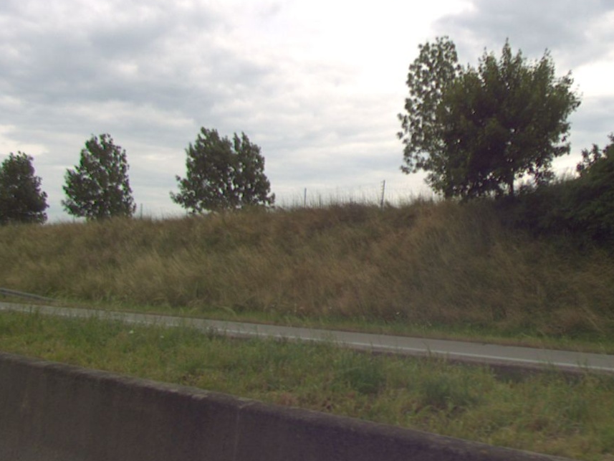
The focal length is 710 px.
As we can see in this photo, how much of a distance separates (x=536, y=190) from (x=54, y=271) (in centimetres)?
3007

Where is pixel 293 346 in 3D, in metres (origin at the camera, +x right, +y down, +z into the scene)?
(-0.27, 2.32, 14.71)

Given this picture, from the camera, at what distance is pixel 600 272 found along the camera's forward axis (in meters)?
20.9

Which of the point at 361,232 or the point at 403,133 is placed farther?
the point at 403,133

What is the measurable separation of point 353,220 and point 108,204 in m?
29.3

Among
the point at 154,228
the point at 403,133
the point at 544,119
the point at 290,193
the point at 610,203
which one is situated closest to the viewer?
the point at 610,203

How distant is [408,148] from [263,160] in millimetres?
14554

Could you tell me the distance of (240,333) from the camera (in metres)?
18.0

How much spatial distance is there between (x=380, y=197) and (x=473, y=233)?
783 centimetres

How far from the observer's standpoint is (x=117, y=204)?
56670 mm

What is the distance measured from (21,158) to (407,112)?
156ft

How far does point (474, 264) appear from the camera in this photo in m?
23.5

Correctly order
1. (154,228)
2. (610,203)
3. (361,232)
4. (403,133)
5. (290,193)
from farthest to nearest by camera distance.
(154,228) > (290,193) > (403,133) > (361,232) > (610,203)

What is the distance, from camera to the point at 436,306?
22.9 m

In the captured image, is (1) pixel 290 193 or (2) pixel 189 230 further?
(2) pixel 189 230

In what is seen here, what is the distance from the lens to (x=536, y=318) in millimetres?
20259

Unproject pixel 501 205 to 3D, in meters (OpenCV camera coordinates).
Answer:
(7.17, -0.90, 25.86)

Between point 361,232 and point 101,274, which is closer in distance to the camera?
point 361,232

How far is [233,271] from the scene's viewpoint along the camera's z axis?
32.3m

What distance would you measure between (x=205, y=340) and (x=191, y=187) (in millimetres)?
31867

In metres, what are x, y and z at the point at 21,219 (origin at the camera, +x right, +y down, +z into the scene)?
(-26.44, -0.92, 68.41)

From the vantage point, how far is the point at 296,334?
18119mm

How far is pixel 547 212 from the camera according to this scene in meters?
23.2
